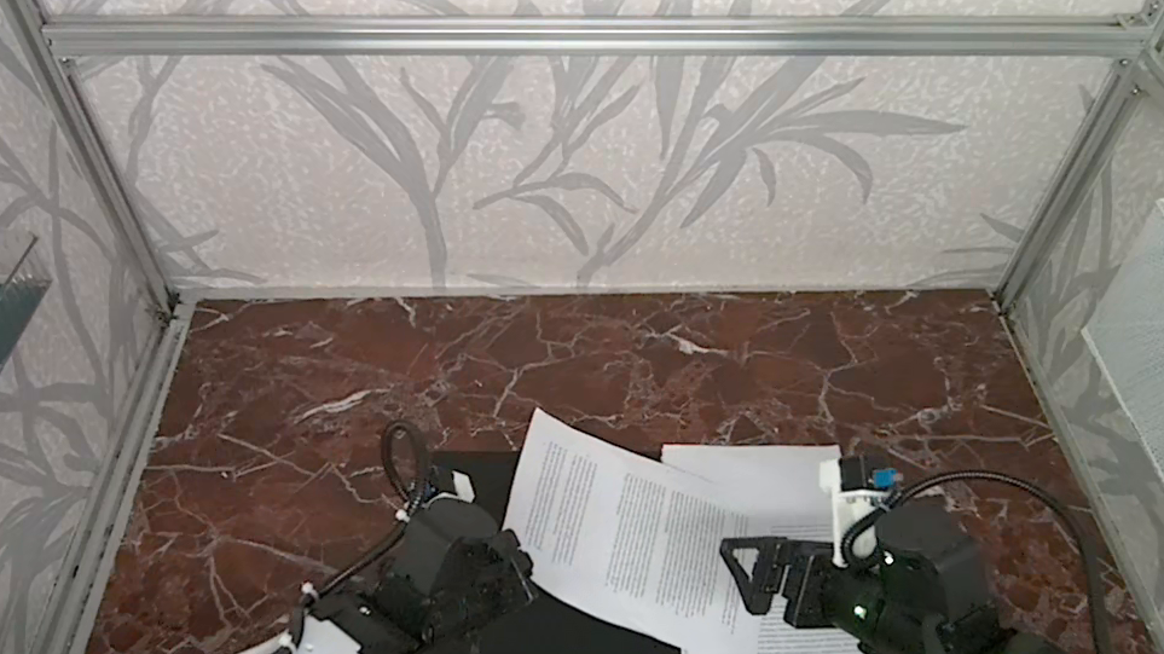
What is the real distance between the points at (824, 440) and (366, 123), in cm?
67.7
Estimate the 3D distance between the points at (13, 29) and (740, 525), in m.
0.940
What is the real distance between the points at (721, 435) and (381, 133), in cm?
55.5
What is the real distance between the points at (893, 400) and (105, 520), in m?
0.970
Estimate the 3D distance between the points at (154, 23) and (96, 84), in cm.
11.7
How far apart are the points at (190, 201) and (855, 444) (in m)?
0.897
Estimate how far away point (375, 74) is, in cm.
102.5
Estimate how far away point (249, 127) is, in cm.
107.1
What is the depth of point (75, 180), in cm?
106.7
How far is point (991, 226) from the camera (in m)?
1.203
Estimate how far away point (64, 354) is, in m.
1.047
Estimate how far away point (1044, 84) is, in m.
1.035
